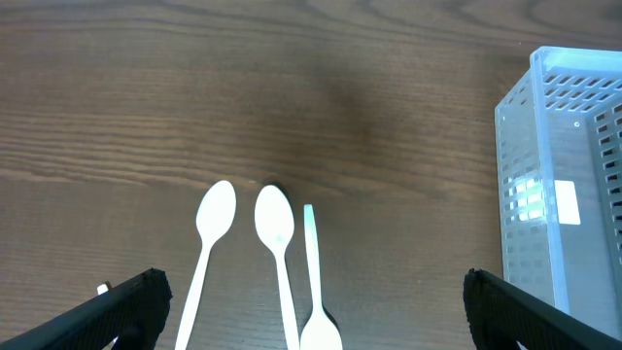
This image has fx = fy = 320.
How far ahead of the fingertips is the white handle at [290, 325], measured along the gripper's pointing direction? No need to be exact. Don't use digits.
thirteen centimetres
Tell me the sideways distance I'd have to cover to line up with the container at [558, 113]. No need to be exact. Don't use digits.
twenty-seven centimetres to the right
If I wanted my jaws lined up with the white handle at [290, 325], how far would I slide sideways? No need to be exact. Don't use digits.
two centimetres to the left
